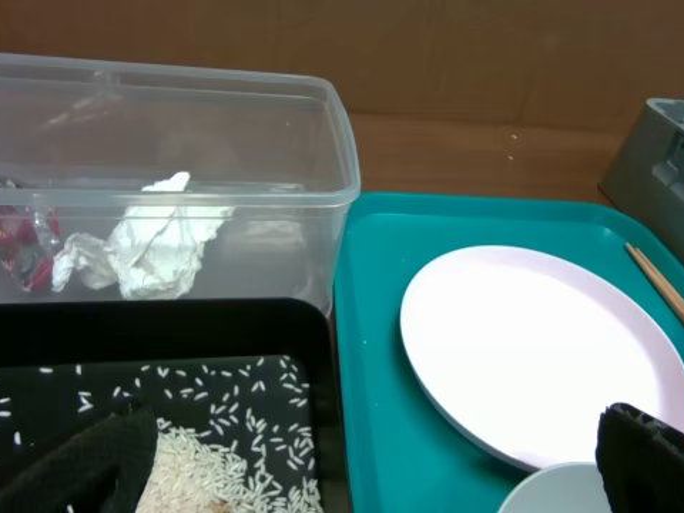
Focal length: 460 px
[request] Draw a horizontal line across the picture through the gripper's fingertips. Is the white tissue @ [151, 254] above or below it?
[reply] above
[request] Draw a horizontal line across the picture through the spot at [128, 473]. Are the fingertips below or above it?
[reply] above
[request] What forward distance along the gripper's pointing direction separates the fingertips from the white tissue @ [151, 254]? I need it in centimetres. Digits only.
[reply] 15.9
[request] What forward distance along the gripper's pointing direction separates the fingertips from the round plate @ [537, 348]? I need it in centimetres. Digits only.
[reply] 18.9
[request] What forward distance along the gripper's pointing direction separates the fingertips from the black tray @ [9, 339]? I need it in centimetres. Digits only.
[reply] 12.8
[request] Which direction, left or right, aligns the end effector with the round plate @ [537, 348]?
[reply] right
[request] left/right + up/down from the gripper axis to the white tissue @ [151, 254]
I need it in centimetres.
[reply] 12.6 to the left, 3.8 down
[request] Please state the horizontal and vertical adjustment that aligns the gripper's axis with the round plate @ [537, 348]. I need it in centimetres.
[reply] 11.0 to the right, 12.5 down
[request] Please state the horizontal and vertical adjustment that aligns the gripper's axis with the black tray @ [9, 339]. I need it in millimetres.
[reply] 197 to the left, 74 down
